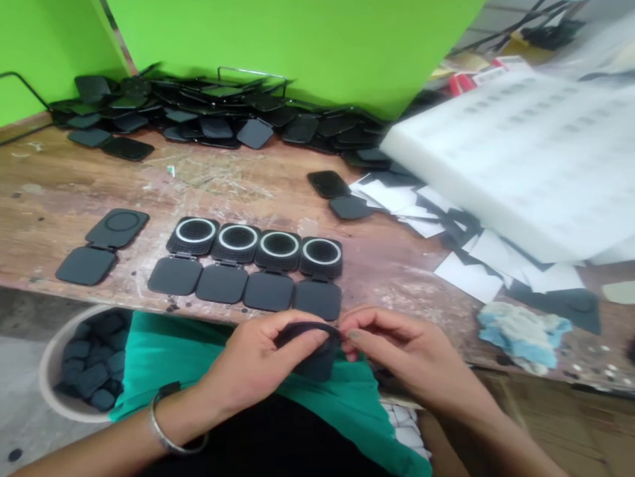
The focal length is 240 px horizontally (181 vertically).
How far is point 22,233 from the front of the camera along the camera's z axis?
242 mm

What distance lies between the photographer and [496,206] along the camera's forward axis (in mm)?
394

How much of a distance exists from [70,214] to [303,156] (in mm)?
411

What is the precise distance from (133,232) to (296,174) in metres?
0.297

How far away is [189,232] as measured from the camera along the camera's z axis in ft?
1.007

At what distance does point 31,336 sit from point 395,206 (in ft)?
4.301

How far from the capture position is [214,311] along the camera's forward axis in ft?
0.863

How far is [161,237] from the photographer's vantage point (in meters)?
0.295

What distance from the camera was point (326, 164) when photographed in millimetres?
465

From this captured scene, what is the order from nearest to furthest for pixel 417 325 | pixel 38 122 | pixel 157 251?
pixel 417 325 → pixel 157 251 → pixel 38 122

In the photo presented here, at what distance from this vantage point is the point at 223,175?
1.271 ft

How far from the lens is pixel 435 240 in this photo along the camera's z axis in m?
0.420

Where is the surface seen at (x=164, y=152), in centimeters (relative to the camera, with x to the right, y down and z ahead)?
(-27.8, -21.0, 38.5)

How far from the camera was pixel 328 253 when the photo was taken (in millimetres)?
346

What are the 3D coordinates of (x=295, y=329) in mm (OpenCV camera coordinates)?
(-22, 116, 230)

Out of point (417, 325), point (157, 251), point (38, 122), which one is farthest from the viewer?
point (38, 122)

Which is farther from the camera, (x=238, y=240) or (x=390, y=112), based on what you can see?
(x=390, y=112)

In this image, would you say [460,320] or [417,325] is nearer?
[417,325]

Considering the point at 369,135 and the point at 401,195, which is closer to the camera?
the point at 401,195

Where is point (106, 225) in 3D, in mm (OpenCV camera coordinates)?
(-294, -25, 276)

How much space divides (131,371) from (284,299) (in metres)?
0.293

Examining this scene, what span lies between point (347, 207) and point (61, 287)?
0.417m

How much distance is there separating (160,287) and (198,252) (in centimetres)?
7.4
